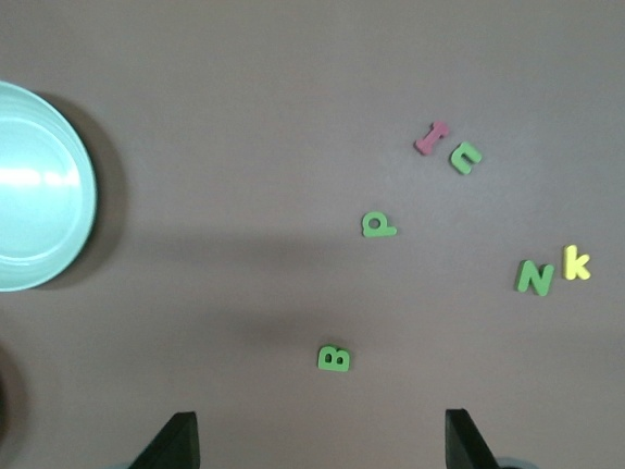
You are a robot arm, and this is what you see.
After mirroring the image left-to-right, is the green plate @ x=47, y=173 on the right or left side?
Right
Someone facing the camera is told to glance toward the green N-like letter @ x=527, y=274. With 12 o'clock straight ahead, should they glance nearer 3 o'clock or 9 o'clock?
9 o'clock
